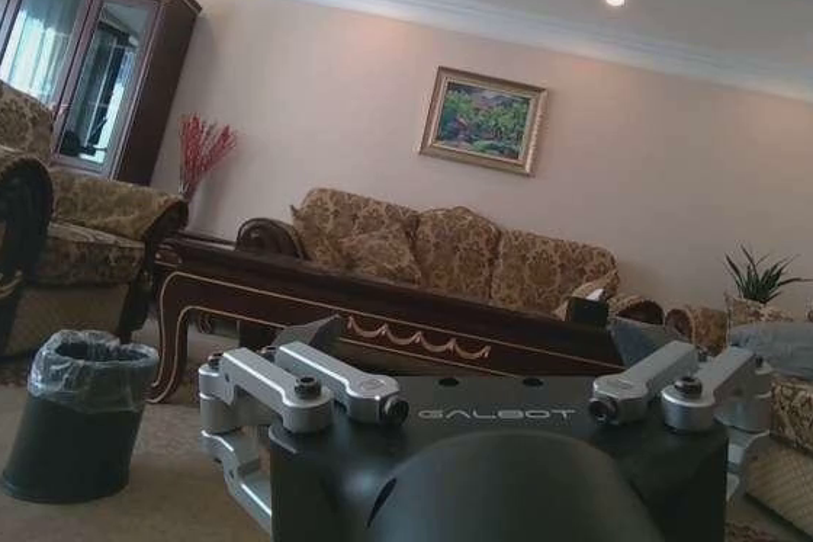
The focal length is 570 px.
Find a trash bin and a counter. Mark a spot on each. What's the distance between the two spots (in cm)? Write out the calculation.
Trash bin: pixel (76, 411), depth ≈ 109.4 cm
Counter: pixel (382, 317), depth ≈ 180.6 cm
Gap across the image ≈ 51.4 cm
Depth gap = 180.6 − 109.4 = 71.2 cm
Distance = √(gap across the image² + depth gap²) = √(51.4² + 71.2²) = 87.8 cm
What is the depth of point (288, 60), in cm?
410.7
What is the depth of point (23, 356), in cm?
195.1
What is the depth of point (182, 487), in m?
1.255
